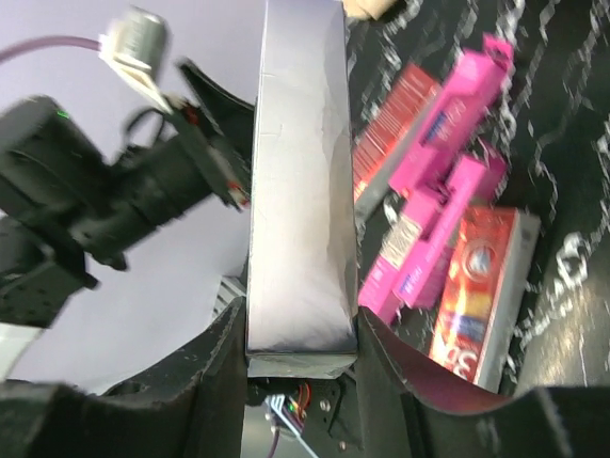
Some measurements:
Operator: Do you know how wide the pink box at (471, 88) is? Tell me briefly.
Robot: To fit around the pink box at (471, 88), the fingers should spread 0.050m.
